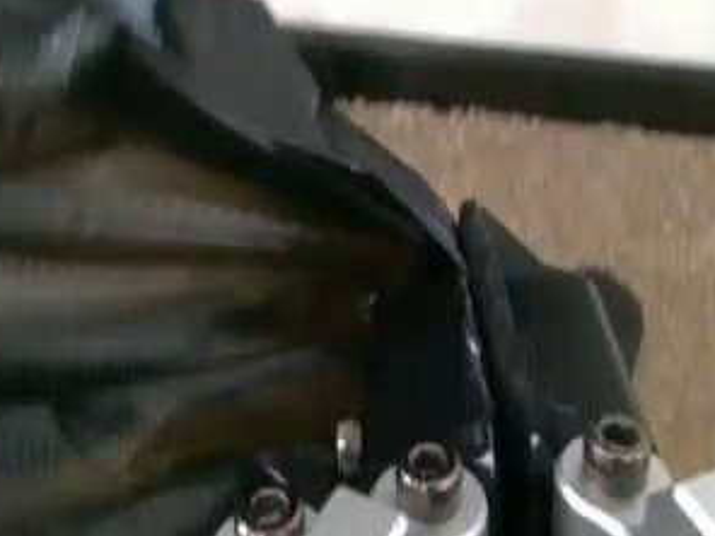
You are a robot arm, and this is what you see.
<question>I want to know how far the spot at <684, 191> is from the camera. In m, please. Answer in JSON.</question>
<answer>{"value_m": 0.532}</answer>
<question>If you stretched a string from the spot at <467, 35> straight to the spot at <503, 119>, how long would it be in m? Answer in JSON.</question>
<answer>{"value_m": 0.065}</answer>
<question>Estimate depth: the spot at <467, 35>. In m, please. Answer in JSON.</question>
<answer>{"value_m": 0.524}</answer>
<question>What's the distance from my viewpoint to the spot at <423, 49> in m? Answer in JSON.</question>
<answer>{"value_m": 0.541}</answer>
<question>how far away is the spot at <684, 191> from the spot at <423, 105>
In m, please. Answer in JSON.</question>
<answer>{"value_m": 0.189}</answer>
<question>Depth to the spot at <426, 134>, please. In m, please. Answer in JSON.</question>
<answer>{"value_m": 0.573}</answer>
